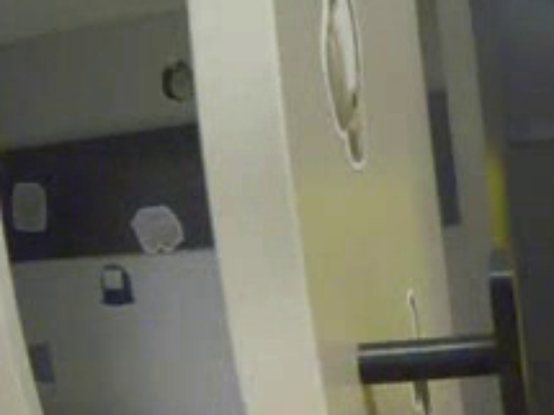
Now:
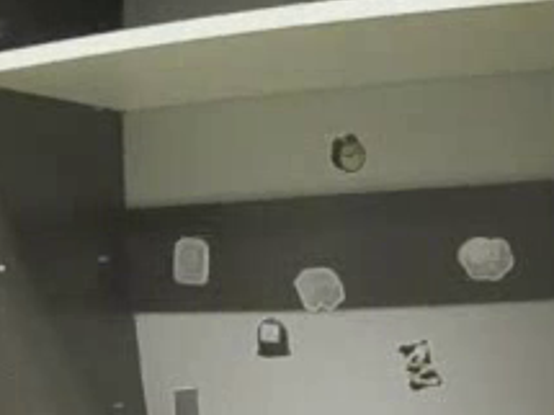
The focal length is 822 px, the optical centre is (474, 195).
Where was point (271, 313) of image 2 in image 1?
[113, 257]
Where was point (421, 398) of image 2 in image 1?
hidden
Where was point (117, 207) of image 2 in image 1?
out of view
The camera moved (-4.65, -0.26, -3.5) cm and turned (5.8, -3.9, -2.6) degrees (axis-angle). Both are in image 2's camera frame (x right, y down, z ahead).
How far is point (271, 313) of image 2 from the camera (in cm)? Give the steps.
In image 1: (113, 257)
Lens distortion: too large to triangulate
Depth by eye ≈ 41.3 cm
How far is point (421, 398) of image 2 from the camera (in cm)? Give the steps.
In image 1: hidden, so can't triangulate
Depth by eye ≈ 40.5 cm
